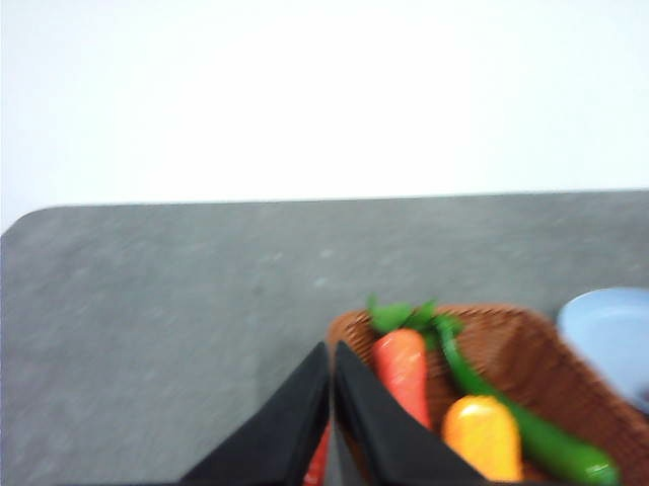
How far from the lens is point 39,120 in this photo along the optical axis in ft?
2.21

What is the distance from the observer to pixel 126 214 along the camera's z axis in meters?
0.72

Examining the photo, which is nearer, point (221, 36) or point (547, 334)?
point (547, 334)

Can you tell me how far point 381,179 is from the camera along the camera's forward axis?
81.8 centimetres

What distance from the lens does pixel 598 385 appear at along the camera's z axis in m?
0.34

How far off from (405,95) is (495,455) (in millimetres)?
595

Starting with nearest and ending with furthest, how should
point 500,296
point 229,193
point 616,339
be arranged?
point 616,339
point 500,296
point 229,193

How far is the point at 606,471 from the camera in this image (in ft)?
0.96

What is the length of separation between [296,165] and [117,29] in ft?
1.04

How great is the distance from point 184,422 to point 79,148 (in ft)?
1.68

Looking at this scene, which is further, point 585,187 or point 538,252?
point 585,187

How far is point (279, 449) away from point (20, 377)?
1.432ft

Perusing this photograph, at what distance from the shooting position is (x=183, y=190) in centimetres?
76.4

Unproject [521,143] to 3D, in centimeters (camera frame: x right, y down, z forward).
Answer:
(33.1, -17.9, 83.2)

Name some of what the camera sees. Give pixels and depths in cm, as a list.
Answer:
- green pepper (527, 430): 33.1 cm
- brown wicker basket (527, 354): 40.5 cm
- corn cob (486, 436): 29.8 cm
- carrot (405, 374): 34.6 cm

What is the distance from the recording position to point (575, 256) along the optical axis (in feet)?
2.15

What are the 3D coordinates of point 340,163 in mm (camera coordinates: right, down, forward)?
(5, -136, 790)

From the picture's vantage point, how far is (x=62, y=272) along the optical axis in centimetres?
56.2
